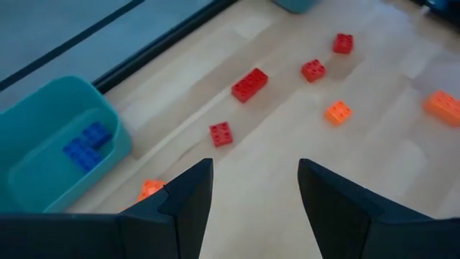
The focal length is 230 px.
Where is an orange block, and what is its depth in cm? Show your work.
Location: (338, 114)
Opposite edges: (329, 121), (346, 105)
Span in the image = sqrt((346 - 329)^2 + (121 - 105)^2) = 23 px
Real span: about 4.0 cm
Distance from the camera = focal length * real span / span in the image = 230 * 4.0 / 23 = 40.0 cm
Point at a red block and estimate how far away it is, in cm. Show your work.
Location: (251, 83)
Opposite edges: (235, 96), (264, 73)
Span in the image = sqrt((264 - 235)^2 + (96 - 73)^2) = 37 px
Real span: about 6.9 cm
Distance from the camera = focal length * real span / span in the image = 230 * 6.9 / 37 = 42.9 cm
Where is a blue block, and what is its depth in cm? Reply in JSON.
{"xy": [83, 155], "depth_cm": 34.7}
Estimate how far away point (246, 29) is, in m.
0.488
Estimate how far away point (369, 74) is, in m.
0.443
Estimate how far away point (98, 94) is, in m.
0.325
